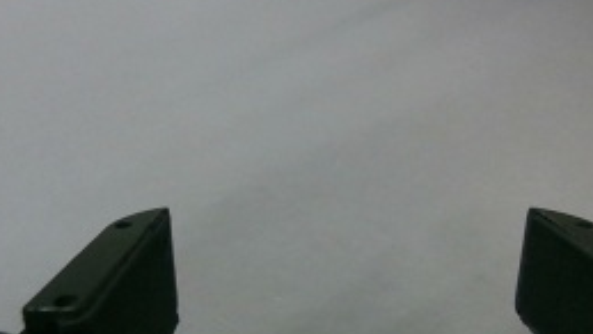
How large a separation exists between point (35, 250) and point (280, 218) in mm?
75

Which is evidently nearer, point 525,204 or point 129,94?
point 525,204

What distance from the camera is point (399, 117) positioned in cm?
16.7

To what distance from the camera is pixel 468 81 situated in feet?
0.568

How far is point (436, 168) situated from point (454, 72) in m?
0.043

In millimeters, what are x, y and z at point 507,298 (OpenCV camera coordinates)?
(56, 35, 128)

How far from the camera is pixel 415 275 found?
13.4cm

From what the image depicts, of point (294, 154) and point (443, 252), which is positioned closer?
point (443, 252)

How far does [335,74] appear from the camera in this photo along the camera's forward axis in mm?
181

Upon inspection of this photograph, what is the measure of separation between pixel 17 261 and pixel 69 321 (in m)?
0.105

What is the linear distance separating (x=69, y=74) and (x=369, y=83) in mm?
114

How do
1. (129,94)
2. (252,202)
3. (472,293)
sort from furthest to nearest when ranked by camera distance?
(129,94) > (252,202) > (472,293)

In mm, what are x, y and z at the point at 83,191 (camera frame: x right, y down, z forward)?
(-69, 8, 162)

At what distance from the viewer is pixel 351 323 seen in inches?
5.04

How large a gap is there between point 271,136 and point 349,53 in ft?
0.152

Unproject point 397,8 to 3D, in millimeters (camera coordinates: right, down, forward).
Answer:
(40, -62, 199)

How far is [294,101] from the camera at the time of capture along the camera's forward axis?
175mm

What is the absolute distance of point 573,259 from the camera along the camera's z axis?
0.268 feet

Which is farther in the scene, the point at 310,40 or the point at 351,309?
the point at 310,40

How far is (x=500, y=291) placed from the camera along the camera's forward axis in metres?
0.129

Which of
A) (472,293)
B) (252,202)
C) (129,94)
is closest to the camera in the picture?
(472,293)

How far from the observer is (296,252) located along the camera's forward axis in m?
0.142
